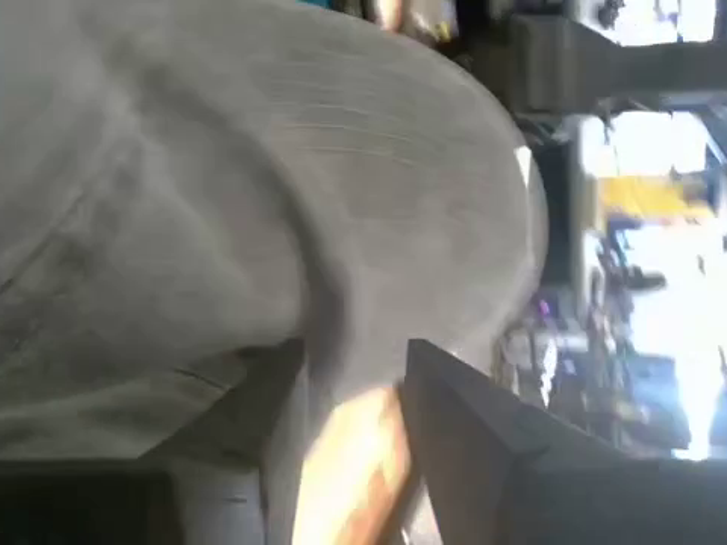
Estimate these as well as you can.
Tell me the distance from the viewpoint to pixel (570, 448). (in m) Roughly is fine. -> Approximately 0.06 m.
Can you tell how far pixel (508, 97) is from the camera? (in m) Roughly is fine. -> Around 0.35 m.
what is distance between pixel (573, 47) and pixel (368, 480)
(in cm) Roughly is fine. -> 38 cm
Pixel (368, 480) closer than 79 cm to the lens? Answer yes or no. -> yes
